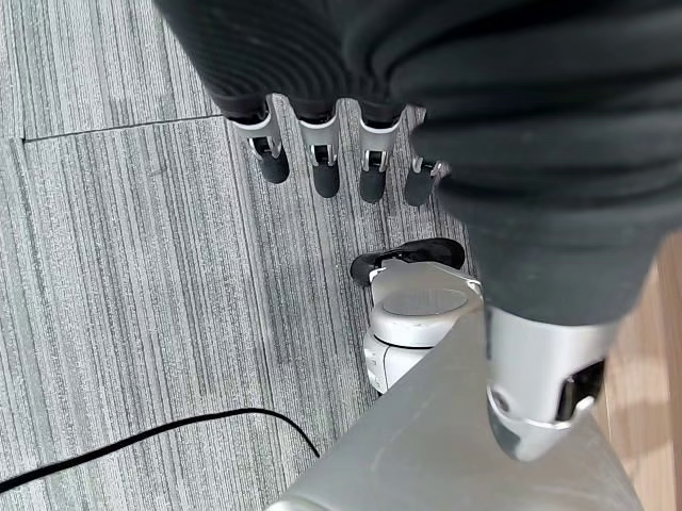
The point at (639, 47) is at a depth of 4.0 cm.
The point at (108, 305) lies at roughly 53.8 cm from the camera.
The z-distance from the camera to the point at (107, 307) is 53.9 cm.
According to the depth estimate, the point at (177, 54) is 52.4 cm from the camera.
